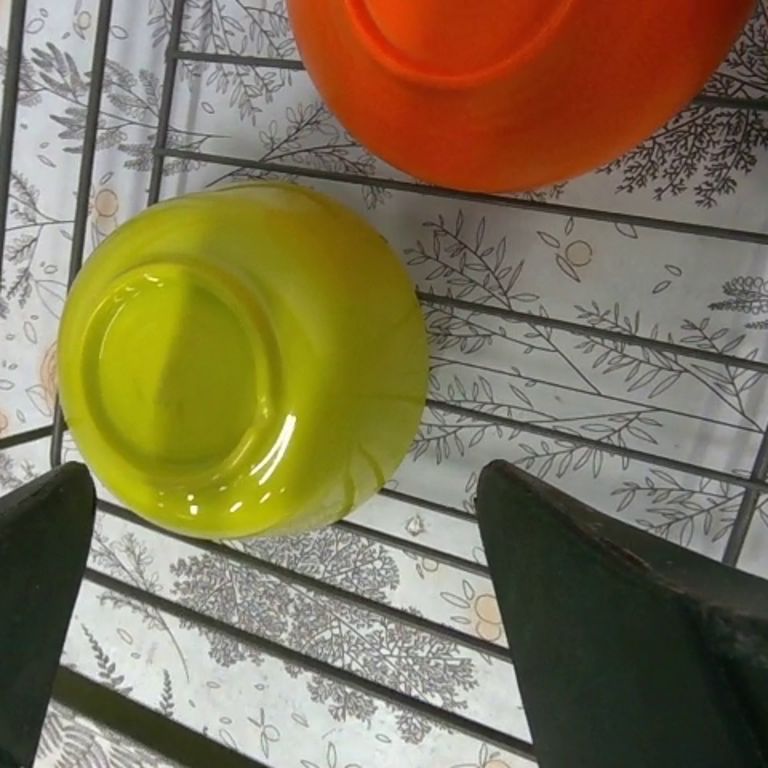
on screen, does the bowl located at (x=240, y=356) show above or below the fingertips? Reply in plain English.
The bowl located at (x=240, y=356) appears above the fingertips in the photo.
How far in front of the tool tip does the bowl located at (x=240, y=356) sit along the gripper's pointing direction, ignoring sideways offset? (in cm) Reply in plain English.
Measured along the approach axis, the fingertips are short of the bowl located at (x=240, y=356) by 3.5 centimeters.
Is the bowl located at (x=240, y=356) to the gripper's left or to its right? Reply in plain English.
The side of the gripper that the bowl located at (x=240, y=356) is on is the left.
